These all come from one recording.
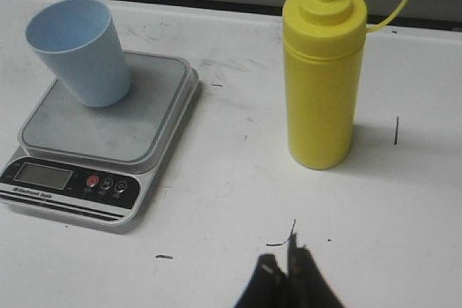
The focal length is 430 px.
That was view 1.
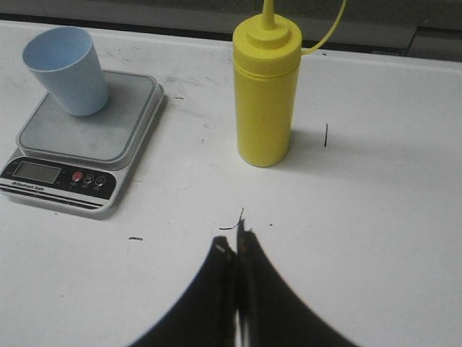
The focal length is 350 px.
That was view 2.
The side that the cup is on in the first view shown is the left.
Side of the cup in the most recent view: left.
